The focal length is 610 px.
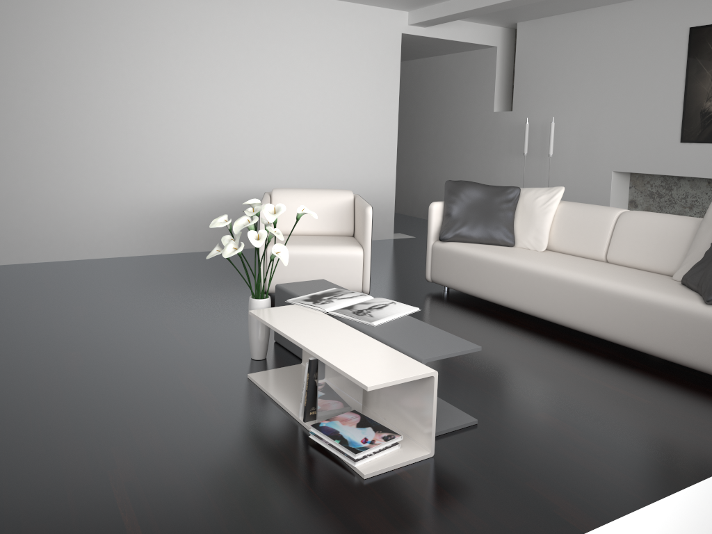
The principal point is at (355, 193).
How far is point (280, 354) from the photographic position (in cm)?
313

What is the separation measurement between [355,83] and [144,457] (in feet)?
15.9

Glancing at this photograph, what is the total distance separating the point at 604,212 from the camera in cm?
407

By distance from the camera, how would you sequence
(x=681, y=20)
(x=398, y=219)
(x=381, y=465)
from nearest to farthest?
(x=381, y=465) < (x=681, y=20) < (x=398, y=219)

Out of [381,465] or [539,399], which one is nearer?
[381,465]

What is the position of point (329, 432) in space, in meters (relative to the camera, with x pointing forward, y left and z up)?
(2.22, 0.09, -0.86)

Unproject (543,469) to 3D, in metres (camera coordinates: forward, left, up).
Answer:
(2.11, -0.64, -0.95)

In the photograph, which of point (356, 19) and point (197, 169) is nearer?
point (197, 169)

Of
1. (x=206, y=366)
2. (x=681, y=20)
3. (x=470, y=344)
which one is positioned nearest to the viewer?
(x=470, y=344)

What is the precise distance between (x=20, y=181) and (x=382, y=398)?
3.89 m

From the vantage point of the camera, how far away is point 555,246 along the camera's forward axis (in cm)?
427

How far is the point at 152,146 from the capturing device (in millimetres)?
5431

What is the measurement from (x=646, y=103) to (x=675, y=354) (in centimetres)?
335

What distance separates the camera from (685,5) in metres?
5.37

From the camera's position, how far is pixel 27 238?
16.4 ft

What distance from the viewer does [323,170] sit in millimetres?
6327

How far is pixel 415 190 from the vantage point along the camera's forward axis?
8849mm

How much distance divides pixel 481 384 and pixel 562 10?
15.5ft

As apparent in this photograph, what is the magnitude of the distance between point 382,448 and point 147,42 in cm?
432

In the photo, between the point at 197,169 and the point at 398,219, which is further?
the point at 398,219

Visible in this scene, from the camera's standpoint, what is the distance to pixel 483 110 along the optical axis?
24.9ft

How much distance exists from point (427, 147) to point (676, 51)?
146 inches

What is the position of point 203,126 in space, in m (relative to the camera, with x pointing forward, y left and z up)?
(5.65, 1.41, 0.61)
